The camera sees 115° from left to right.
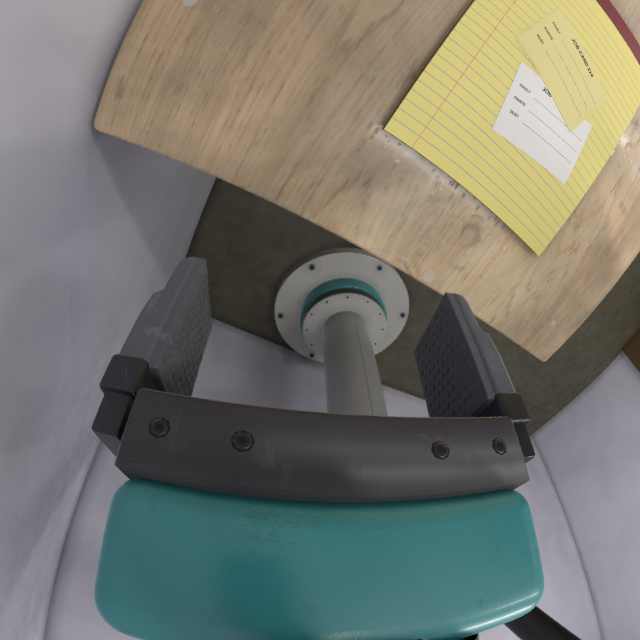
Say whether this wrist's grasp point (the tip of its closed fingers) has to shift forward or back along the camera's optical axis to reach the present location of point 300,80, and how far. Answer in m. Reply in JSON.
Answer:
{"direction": "forward", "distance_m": 0.063}

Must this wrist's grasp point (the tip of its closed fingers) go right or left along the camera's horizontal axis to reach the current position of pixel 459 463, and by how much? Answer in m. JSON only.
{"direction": "right", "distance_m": 0.030}

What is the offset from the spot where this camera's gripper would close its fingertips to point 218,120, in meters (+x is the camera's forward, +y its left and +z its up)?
(0.078, 0.082, 0.154)

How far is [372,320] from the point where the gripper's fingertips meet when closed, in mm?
1047

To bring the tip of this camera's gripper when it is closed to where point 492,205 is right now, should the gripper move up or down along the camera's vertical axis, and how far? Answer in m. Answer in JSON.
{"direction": "up", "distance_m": 0.100}

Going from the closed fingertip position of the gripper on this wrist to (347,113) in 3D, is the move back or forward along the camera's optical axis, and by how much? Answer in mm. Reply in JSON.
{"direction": "forward", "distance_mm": 80}

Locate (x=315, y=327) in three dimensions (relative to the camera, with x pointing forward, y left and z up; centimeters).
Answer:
(117.2, 1.7, -2.8)

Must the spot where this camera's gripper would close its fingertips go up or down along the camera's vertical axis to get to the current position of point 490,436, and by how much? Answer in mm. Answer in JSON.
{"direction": "down", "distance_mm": 33}

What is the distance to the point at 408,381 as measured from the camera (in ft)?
5.18

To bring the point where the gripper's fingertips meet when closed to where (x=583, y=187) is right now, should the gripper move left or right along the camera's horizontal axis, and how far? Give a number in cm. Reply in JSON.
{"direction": "right", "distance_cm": 27.0}

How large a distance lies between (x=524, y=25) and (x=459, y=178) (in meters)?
0.16

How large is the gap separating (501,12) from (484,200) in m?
0.18

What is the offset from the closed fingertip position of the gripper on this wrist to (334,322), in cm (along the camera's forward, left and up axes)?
(96.8, -4.9, -1.3)

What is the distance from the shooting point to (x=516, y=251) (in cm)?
28.4

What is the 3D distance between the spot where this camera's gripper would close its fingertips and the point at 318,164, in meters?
0.16

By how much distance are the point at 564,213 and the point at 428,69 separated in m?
0.20

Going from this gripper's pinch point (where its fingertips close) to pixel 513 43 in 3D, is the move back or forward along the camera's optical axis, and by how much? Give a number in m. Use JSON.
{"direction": "forward", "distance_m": 0.025}

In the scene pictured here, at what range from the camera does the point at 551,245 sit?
0.914 ft

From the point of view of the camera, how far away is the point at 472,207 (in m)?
0.26

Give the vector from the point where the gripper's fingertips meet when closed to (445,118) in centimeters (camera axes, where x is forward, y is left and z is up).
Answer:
(7.3, -9.8, 15.6)
